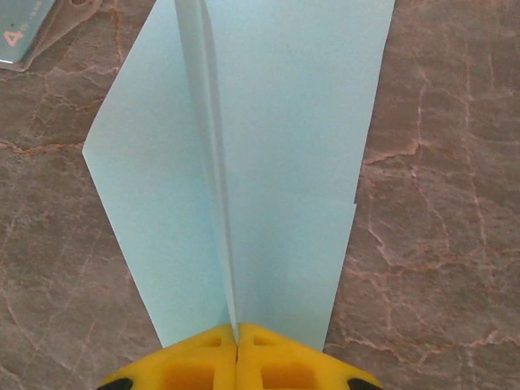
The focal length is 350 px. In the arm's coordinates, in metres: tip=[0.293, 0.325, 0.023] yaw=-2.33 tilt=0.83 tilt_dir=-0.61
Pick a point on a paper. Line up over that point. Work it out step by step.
Paper: at (224, 148)
Spot straight below the gripper: (244, 341)
Error right in the image ≈ -0.005 m
Error up in the image ≈ 0.061 m
Image right, in the arm's axes = (cos(yaw), sin(yaw)) = (cos(-2.33), sin(-2.33)) = (-0.688, -0.725)
Image up, in the arm's axes = (-sin(yaw), cos(yaw)) = (0.725, -0.688)
Move = error right × image right + error up × image up = -0.005 × (-0.688, -0.725) + 0.061 × (0.725, -0.688) = (0.048, -0.038) m
New position = tip + move = (0.293, 0.325) + (0.048, -0.038) = (0.341, 0.287) m
Length of the move = √(0.048² + (-0.038)²) = 0.061 m
Already lined up (within 0.02 m)? 0.061 ≥ 0.02, so no
